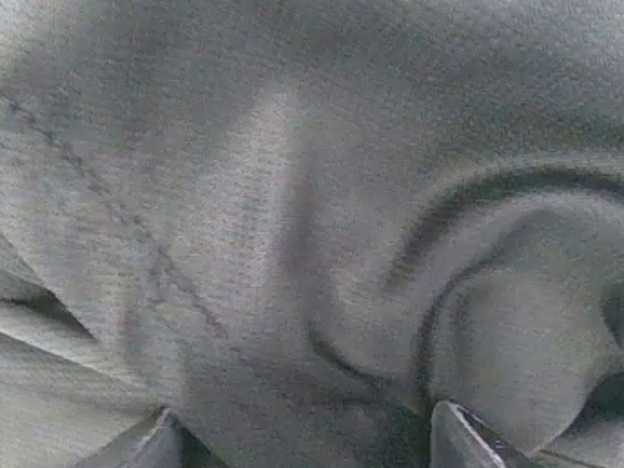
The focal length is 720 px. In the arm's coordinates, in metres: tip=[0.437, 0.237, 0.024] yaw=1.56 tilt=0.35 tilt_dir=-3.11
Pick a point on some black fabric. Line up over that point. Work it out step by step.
Black fabric: at (320, 156)
Where the gripper would land: (308, 416)
Gap right in the image ≈ 0.002 m
Gap up in the image ≈ 0.057 m
Image right, in the arm's axes = (cos(yaw), sin(yaw)) = (cos(1.56), sin(1.56)) = (0.011, 1.000)
Image up, in the arm's axes = (-sin(yaw), cos(yaw)) = (-1.000, 0.011)
Move = gap right * image right + gap up * image up = 0.002 * (0.011, 1.000) + 0.057 * (-1.000, 0.011) = (-0.057, 0.003) m
Target = tip + move = (0.437, 0.237) + (-0.057, 0.003) = (0.380, 0.240) m
Length of the move = sqrt((-0.057)^2 + 0.003^2) = 0.057 m
Lined up before moving (within 0.02 m)? 0.057 >= 0.02, so no
